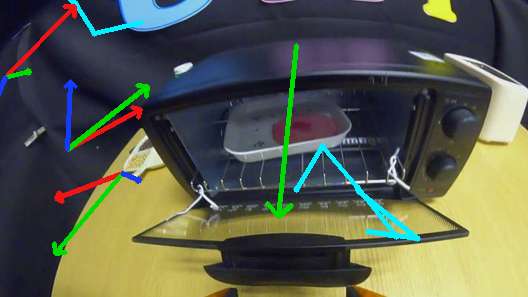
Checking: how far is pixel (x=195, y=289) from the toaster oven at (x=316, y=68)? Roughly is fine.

29cm

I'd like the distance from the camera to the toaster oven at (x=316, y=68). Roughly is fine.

18cm

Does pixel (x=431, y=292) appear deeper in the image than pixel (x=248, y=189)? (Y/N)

N

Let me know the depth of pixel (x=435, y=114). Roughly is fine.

17cm

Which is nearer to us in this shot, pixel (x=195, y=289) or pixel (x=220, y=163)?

pixel (x=195, y=289)

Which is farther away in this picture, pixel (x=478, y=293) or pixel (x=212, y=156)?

pixel (x=212, y=156)

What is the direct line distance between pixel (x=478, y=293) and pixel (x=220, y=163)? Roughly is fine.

39cm

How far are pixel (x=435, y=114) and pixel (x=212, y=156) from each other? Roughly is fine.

27cm

